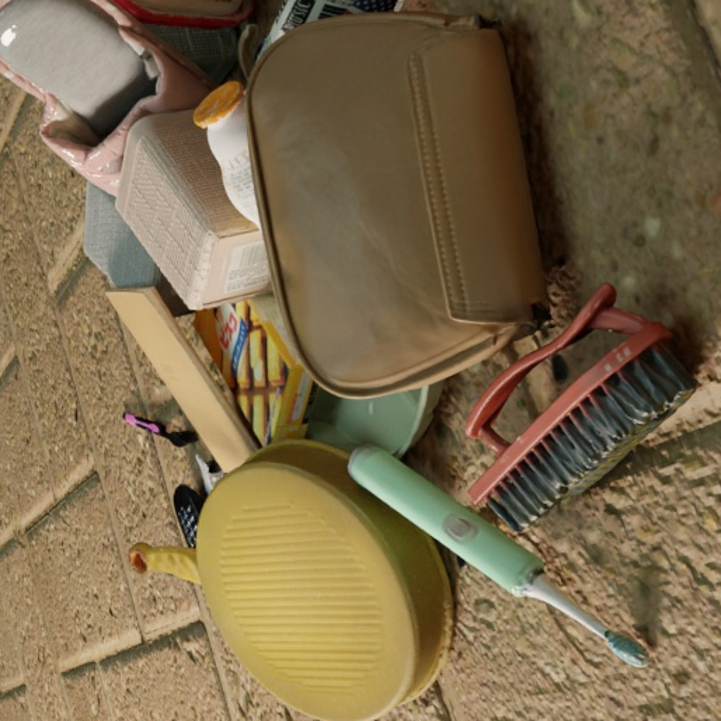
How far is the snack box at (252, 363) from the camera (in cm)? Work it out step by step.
Opposite edges: (226, 304), (298, 439)
True size across the view ~ 10.9 cm
Apparent size = sqrt((298 - 226)**2 + (439 - 304)**2) = 153 px
Focal length ~ 1290 px
Depth = focal length * true size / apparent size = 1290 * 10.9 / 153 = 91.9 cm
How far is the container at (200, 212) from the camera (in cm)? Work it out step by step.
Opposite edges: (140, 119), (245, 299)
True size across the view ~ 14.2 cm
Apparent size = sqrt((245 - 140)**2 + (299 - 119)**2) = 208 px
Depth = focal length * true size / apparent size = 1290 * 14.2 / 208 = 88.1 cm
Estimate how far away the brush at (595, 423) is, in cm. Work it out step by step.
Opposite edges: (468, 497), (666, 327)
True size across the view ~ 12.9 cm
Apparent size = sqrt((666 - 468)**2 + (497 - 327)**2) = 261 px
Depth = focal length * true size / apparent size = 1290 * 12.9 / 261 = 63.8 cm
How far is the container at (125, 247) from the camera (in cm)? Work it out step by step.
Opposite edges: (89, 183), (178, 315)
True size across the view ~ 12.8 cm
Apparent size = sqrt((178 - 89)**2 + (315 - 183)**2) = 159 px
Depth = focal length * true size / apparent size = 1290 * 12.8 / 159 = 103.8 cm
